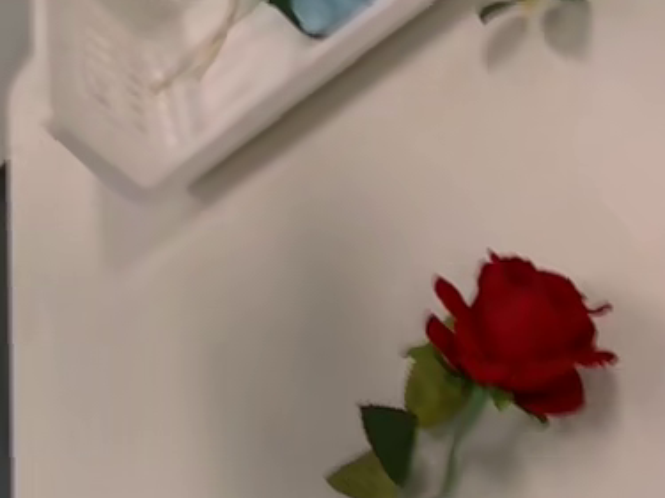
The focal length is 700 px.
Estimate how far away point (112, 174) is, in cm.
53.4
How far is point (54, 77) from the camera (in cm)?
53.4
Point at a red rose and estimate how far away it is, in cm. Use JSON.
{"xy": [522, 330], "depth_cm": 30.8}
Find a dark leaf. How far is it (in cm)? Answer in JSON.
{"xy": [391, 436], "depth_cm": 33.7}
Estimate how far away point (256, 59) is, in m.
0.597
